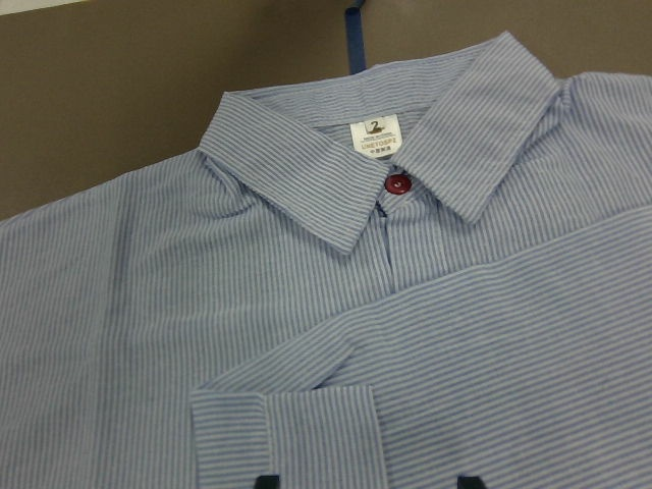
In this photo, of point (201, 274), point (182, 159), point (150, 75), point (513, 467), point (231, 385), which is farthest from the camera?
point (150, 75)

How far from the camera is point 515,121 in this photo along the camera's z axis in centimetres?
23.9

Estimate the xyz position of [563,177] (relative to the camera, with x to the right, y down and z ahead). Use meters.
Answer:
(0.115, -0.032, 0.229)

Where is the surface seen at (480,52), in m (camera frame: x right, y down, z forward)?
(0.088, -0.110, 0.271)

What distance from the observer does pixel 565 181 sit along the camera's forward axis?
0.23 m

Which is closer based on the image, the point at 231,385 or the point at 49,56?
the point at 231,385

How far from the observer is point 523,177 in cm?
23.2

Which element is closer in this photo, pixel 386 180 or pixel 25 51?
pixel 386 180

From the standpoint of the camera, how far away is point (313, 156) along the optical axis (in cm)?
24.7

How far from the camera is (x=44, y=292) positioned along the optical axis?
23.4cm

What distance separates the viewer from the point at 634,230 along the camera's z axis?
0.21 m

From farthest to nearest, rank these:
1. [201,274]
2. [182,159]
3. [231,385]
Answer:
[182,159] → [201,274] → [231,385]

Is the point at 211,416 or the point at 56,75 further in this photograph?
the point at 56,75

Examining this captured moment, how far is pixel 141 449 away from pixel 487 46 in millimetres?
273

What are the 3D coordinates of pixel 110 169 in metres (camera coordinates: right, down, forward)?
(-0.123, -0.042, 0.267)

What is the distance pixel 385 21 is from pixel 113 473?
0.928 feet

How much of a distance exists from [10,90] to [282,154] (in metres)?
0.20

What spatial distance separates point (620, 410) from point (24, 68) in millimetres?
389

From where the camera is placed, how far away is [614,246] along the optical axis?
0.684 feet

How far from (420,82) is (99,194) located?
0.19 meters

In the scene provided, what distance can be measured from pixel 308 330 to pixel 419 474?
0.07 m

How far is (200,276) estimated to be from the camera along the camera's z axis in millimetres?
228

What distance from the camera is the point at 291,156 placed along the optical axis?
0.25 metres
